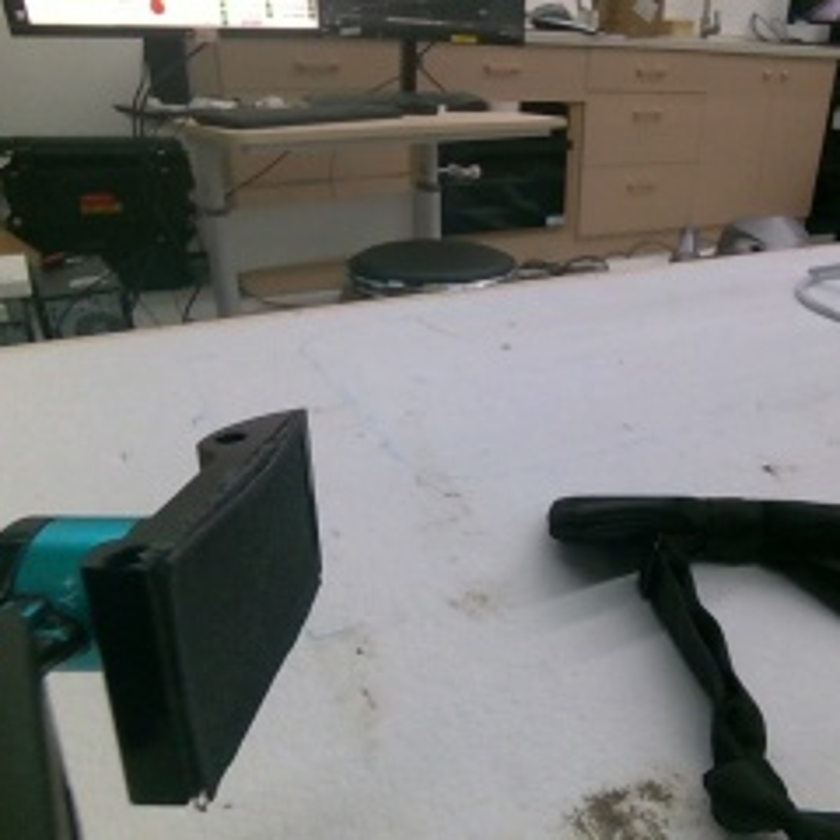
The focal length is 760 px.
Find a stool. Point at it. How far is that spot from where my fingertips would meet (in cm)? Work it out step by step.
Where the fingertips would meet: pixel (589, 470), depth ≈ 11.4 cm
Stool: pixel (407, 267), depth ≈ 135.2 cm
Forward = object depth - fingertip depth = 135.2 - 11.4 = 123.8 cm
Right of the fingertips ≈ -21.9 cm
Down from the fingertips ≈ -27.9 cm
Straight-line distance = √(forward² + right² + down²) = √(123.8² + (-21.9)² + (-27.9)²) = 128.8 cm
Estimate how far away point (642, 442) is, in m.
0.29
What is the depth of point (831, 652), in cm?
19.1
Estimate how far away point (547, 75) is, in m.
2.70
